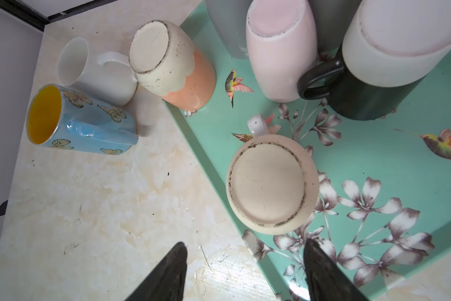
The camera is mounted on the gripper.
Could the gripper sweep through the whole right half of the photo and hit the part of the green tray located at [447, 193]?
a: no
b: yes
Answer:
b
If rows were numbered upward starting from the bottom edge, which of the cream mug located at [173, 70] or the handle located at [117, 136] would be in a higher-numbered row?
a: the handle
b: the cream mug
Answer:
b
